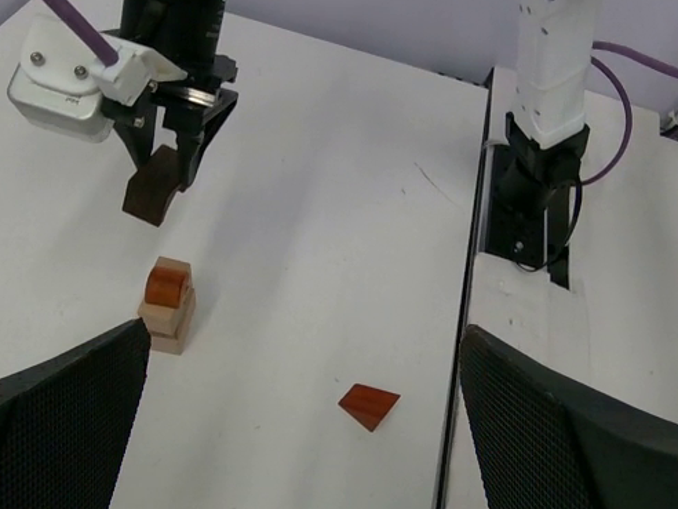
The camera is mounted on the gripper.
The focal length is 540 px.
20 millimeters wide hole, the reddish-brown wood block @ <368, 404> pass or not no
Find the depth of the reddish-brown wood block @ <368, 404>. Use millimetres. 515 millimeters
